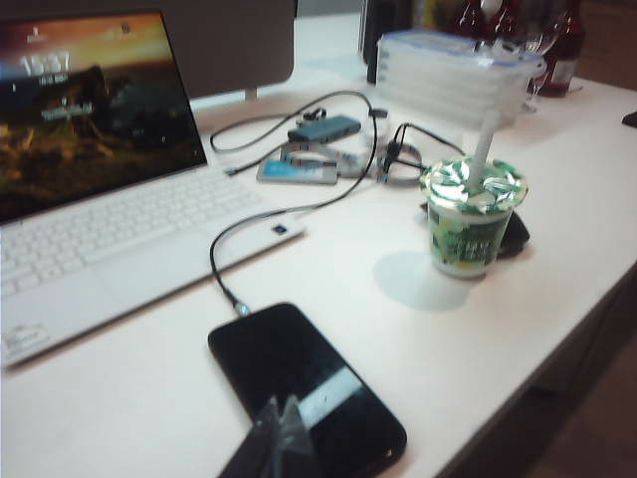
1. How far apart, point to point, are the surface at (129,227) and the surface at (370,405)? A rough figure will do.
about 13 inches
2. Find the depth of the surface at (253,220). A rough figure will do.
about 20 inches
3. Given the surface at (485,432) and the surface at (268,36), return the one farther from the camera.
the surface at (268,36)
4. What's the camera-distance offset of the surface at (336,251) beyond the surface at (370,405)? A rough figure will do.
about 7 inches
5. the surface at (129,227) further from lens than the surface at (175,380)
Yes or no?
yes
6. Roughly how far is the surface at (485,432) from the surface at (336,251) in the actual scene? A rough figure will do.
about 9 inches
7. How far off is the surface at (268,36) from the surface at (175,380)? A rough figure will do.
about 28 inches
